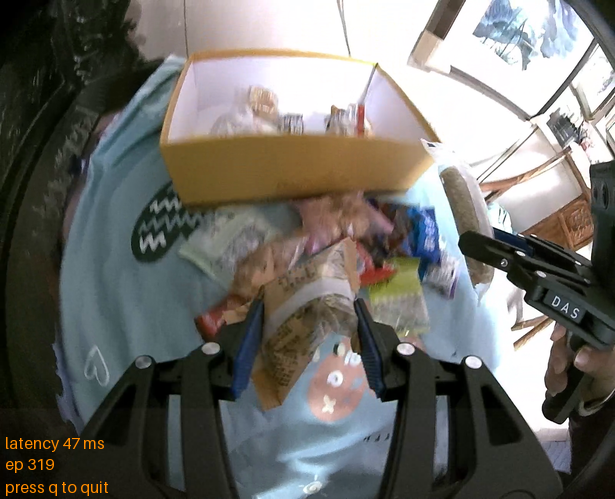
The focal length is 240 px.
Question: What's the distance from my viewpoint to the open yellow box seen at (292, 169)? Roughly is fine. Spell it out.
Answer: Ten inches.

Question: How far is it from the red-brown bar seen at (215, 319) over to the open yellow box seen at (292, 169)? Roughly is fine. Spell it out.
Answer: Seven inches.

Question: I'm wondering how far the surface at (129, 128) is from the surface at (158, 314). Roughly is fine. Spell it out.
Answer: Twelve inches.

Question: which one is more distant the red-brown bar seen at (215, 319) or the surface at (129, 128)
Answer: The surface at (129, 128).

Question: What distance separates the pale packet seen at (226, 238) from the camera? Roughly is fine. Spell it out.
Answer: Ten inches.

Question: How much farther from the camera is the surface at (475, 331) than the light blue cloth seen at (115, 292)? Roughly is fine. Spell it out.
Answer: Three inches.

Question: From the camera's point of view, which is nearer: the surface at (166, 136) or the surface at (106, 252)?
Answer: The surface at (166, 136).

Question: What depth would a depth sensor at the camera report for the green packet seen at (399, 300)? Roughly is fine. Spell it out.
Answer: Eleven inches.

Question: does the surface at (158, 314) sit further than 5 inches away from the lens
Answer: Yes.

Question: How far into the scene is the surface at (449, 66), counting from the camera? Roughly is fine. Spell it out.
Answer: Fourteen inches.

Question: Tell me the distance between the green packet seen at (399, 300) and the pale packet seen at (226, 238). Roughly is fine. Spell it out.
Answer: Nine inches.

